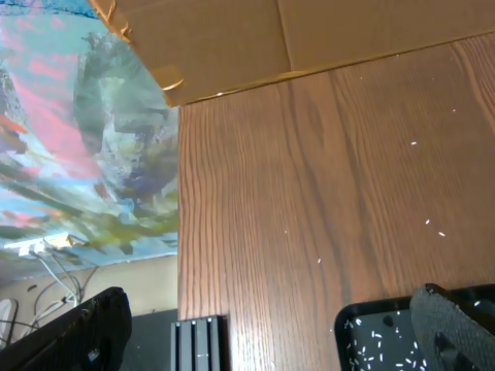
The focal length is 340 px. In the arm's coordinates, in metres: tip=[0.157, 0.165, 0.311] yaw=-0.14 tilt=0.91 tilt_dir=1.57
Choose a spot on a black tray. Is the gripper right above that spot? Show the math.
Black tray: at (376, 345)
Spot straight below the gripper: (315, 335)
Gap right in the image ≈ 0.066 m
Gap up in the image ≈ -0.010 m
Image right, in the arm's axes = (cos(yaw), sin(yaw)) = (cos(-0.14), sin(-0.14)) = (0.990, -0.140)
Image up, in the arm's axes = (-sin(yaw), cos(yaw)) = (0.140, 0.990)
Move = gap right · image right + gap up · image up = 0.066 · (0.990, -0.140) + (-0.010) · (0.140, 0.990) = (0.064, -0.019) m
Target = tip + move = (0.157, 0.165) + (0.064, -0.019) = (0.221, 0.146) m
Length of the move = √(0.064² + (-0.019)²) = 0.067 m
Lined up (within 0.02 m)? 0.067 ≥ 0.02, so no
